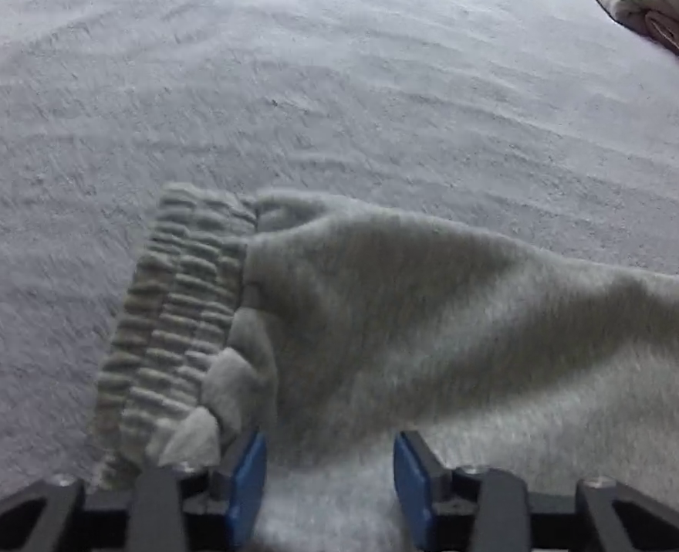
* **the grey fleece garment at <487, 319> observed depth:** 20.4 cm
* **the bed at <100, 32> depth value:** 40.1 cm
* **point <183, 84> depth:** 35.5 cm
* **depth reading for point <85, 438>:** 18.1 cm
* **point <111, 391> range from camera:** 16.0 cm
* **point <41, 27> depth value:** 39.6 cm
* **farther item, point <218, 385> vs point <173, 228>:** point <173, 228>
